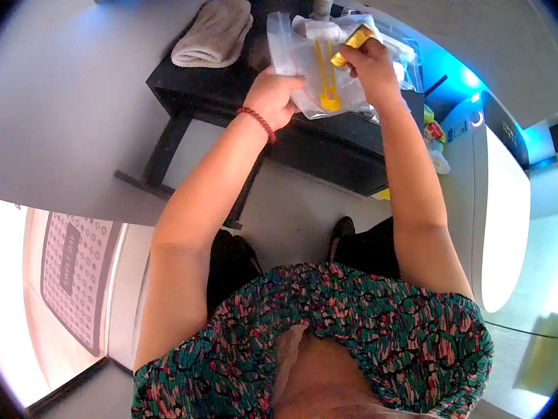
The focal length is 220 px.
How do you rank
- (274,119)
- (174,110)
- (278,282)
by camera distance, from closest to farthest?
(274,119), (278,282), (174,110)

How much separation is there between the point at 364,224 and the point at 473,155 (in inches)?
18.05

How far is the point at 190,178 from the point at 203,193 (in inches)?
0.99

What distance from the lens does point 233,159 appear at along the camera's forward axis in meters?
0.248

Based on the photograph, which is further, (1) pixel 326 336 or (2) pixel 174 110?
(2) pixel 174 110

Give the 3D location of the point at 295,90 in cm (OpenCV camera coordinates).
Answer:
(2.3, -17.0, 27.4)

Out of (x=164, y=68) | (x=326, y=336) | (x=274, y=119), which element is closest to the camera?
(x=326, y=336)

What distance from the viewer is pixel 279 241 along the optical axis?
741 millimetres

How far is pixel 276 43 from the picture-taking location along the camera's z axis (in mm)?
250

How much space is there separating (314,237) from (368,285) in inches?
19.39

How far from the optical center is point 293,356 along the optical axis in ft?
0.577

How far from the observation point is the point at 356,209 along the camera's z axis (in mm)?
738

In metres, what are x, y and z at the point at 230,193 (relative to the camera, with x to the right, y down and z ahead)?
(-0.064, -0.021, 0.278)

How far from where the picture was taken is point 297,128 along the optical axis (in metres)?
0.711

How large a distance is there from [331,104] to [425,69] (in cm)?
52.0

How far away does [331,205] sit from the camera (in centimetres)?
73.8

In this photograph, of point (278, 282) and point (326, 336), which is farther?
point (278, 282)

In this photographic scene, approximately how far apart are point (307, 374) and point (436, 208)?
0.265 m

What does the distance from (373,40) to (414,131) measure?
14.4 cm

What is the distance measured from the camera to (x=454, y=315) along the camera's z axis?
0.433ft

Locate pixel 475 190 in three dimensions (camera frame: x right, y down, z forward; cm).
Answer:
(52.9, -4.6, 39.5)

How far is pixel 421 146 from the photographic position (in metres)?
0.231

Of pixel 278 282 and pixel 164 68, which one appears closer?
pixel 278 282
